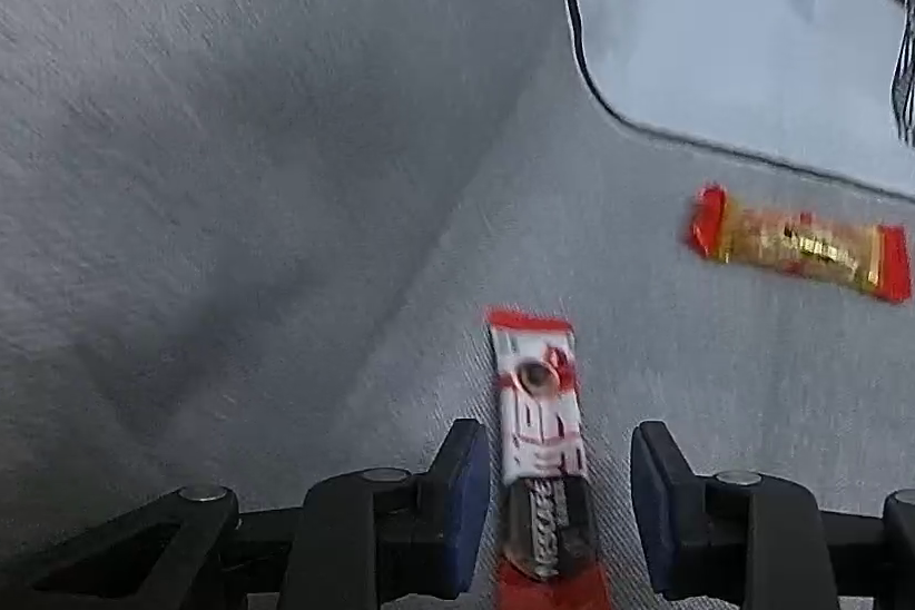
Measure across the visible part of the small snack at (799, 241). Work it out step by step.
Physical size ≈ 7.3 cm
Edge pixels: (692, 215), (910, 268)
Size in pixels = sqrt((910 - 692)^2 + (268 - 215)^2) = 224 px
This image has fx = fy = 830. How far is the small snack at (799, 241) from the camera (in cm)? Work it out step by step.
Depth = focal length * physical size / size in pixels = 830 * 7.3 / 224 = 27.0 cm
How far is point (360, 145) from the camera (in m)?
0.154
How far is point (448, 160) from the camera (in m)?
0.197
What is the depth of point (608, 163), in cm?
28.0
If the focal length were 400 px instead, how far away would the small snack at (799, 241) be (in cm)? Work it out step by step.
Depth = focal length * physical size / size in pixels = 400 * 7.3 / 224 = 13.0 cm
